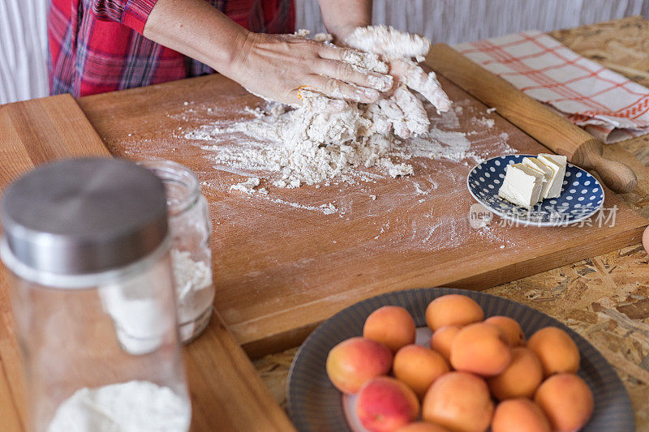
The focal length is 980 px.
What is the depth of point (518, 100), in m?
1.255
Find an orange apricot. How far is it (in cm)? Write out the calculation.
Pixel: (453, 311)
Endpoints: (426, 314), (481, 309)
Apparent span = √((481 - 426)² + (314 - 309)²) = 55 px
Physical span ≈ 4.6 cm
Depth = focal length · physical span / apparent span = 980 · 4.6 / 55 = 82.0 cm
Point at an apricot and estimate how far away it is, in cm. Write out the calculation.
Pixel: (357, 363)
Endpoints: (327, 374), (389, 350)
Apparent span = √((389 - 327)² + (374 - 350)²) = 66 px
Physical span ≈ 5.3 cm
Depth = focal length · physical span / apparent span = 980 · 5.3 / 66 = 78.7 cm
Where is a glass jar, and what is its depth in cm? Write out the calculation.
Pixel: (188, 245)
Endpoints: (175, 162), (199, 334)
Apparent span = √((199 - 175)² + (334 - 162)²) = 174 px
Physical span ≈ 14.6 cm
Depth = focal length · physical span / apparent span = 980 · 14.6 / 174 = 82.2 cm
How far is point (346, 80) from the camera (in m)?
1.134
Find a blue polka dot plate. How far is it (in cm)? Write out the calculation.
Pixel: (546, 210)
Endpoints: (466, 184), (601, 205)
Apparent span = √((601 - 466)² + (205 - 184)²) = 137 px
Physical span ≈ 14.6 cm
Depth = focal length · physical span / apparent span = 980 · 14.6 / 137 = 104.4 cm
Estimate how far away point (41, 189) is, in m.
0.675
